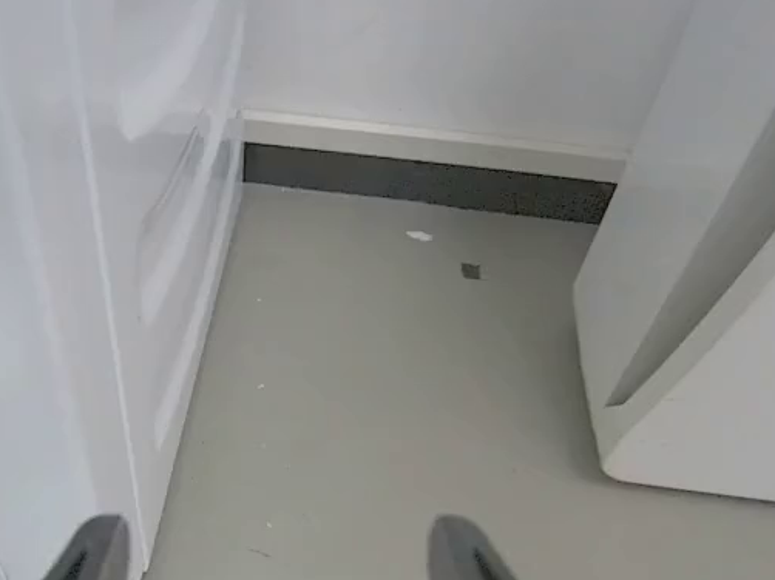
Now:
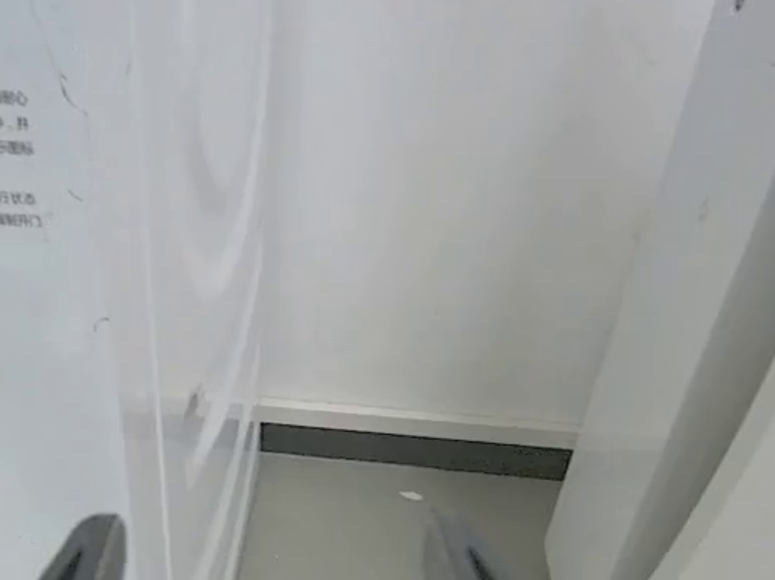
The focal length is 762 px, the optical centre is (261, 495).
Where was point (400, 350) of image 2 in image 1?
[419, 41]
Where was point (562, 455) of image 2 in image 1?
[603, 190]
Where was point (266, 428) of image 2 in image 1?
[250, 149]
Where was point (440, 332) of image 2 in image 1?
[471, 14]
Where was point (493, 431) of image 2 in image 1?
[522, 155]
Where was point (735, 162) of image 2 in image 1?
out of view
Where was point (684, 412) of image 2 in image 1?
out of view
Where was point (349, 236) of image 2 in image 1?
out of view
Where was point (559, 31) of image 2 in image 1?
out of view
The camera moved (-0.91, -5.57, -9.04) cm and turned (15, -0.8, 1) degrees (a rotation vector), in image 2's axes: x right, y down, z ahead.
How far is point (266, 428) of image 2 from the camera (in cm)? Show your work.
In image 1: (250, 149)
Lens distortion: small
Without the rotation = (250, 149) rotated by (-15, 0.8, -1) degrees = (257, 369)
Parallax in y = 369 − 428 = -59 px
Pixels from centre = 369 − 495 = -126 px
Depth = (focal length × move down − pixels from centre × move ahead) ÷ parallax = (762 × (-5.57) − (-126) × (-9.04)) ÷ (-59) = (-4244.34 − 1139.04) ÷ (-59) = -5383.38 ÷ (-59) = 91.2 cm
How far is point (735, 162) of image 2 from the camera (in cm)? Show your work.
In image 1: out of view, so can't triangulate
Depth ≈ 40.7 cm
